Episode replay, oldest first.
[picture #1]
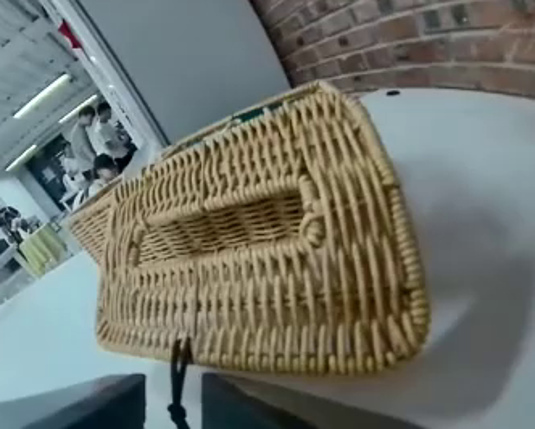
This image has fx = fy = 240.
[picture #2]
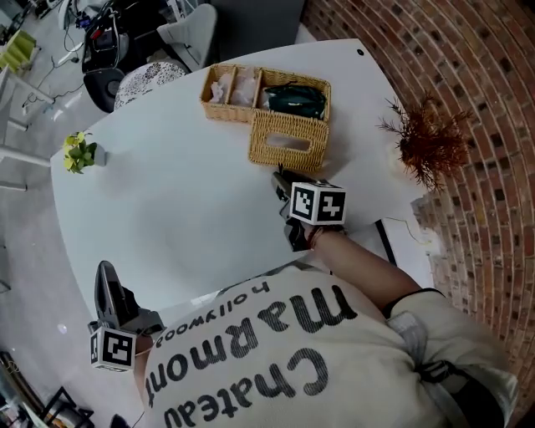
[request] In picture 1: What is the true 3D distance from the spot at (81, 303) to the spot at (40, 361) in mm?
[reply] 92 mm.
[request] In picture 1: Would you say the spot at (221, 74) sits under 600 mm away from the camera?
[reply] No.
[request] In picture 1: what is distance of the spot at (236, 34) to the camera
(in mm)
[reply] 750 mm.
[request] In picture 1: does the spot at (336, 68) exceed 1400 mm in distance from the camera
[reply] No.
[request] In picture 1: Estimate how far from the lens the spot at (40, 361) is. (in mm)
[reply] 156 mm.
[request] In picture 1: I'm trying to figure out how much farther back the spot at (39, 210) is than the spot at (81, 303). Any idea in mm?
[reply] 3150 mm.
